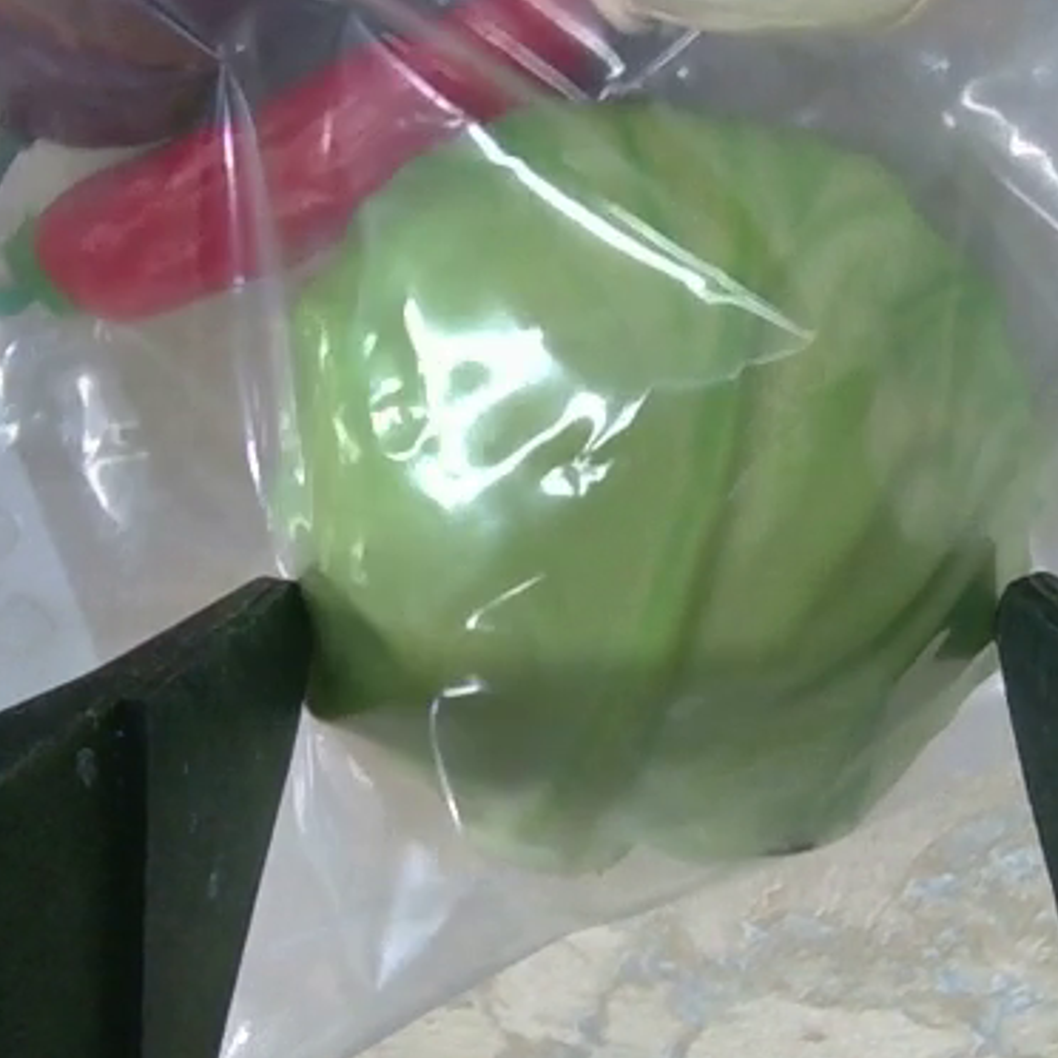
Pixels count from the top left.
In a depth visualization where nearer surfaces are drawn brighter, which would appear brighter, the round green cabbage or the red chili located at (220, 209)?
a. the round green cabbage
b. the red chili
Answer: a. the round green cabbage
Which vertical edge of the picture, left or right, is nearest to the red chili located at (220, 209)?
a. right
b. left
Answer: b. left
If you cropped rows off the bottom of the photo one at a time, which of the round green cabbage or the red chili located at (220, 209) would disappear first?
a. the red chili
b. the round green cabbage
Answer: b. the round green cabbage
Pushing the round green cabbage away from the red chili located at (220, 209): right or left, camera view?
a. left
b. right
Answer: b. right
